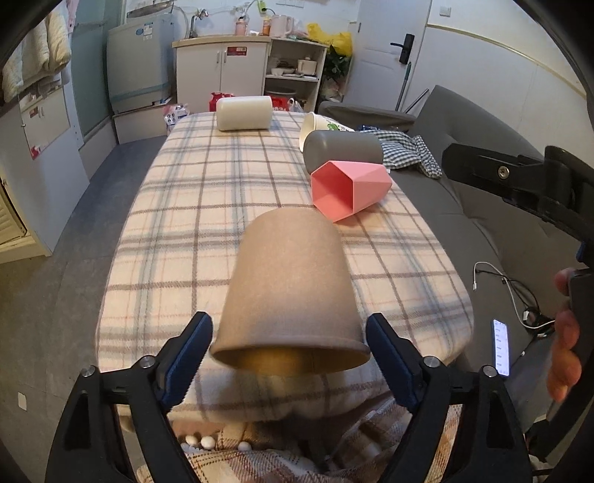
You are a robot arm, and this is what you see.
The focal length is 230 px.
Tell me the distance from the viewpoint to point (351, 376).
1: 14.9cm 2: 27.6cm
1
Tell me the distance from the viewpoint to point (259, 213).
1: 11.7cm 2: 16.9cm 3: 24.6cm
3
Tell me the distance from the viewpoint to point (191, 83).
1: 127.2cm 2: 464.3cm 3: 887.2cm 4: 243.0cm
1
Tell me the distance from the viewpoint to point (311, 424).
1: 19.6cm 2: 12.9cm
2
